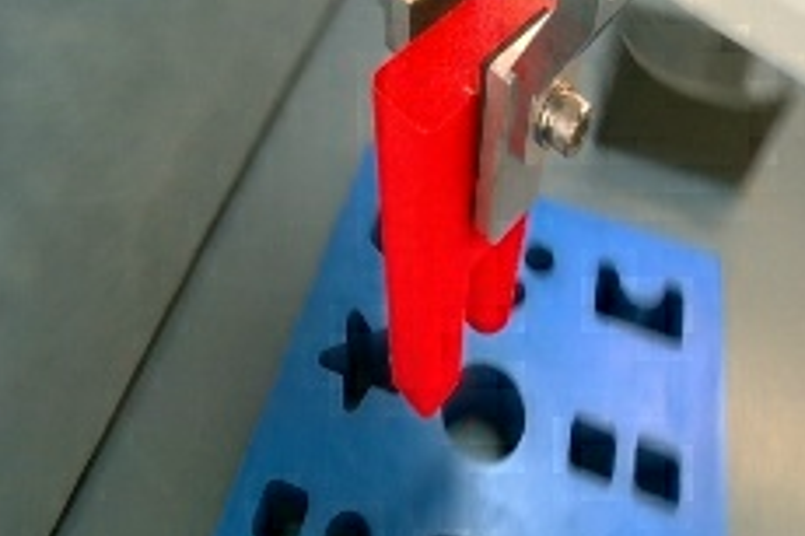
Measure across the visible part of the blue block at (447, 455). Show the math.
Actual span ≈ 22.6 cm
Opposite edges: (264, 410), (723, 523)
Span in the image = √((723 - 264)² + (523 - 410)²) = 473 px
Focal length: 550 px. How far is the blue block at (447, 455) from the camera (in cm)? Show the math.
Distance = focal length · actual span / span in the image = 550 · 22.6 / 473 = 26.3 cm
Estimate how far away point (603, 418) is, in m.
0.280
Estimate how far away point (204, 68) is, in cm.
38.9
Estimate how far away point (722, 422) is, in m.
0.281
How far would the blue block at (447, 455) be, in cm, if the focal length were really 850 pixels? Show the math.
Distance = focal length · actual span / span in the image = 850 · 22.6 / 473 = 40.6 cm
